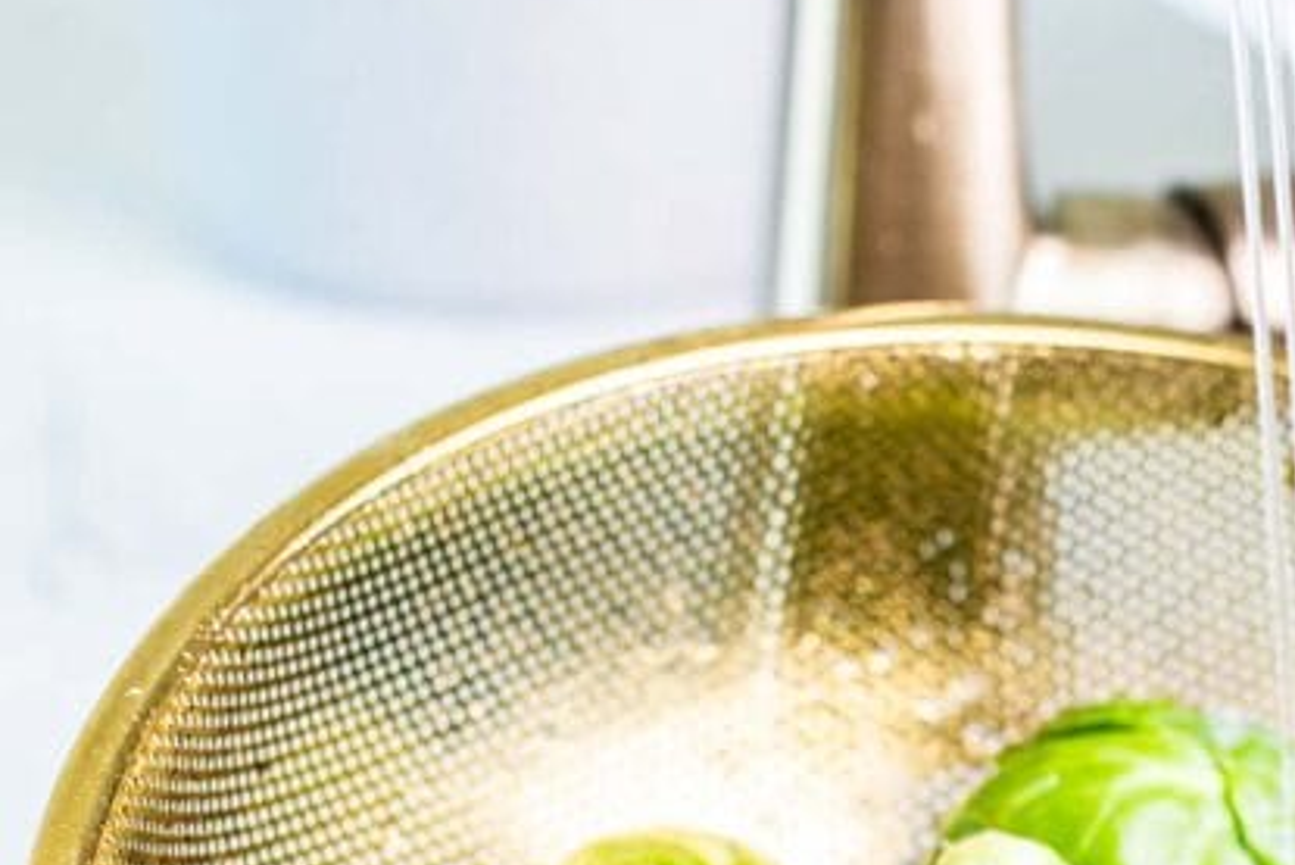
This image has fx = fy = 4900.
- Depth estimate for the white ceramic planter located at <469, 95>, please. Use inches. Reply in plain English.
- About 39 in from the camera.
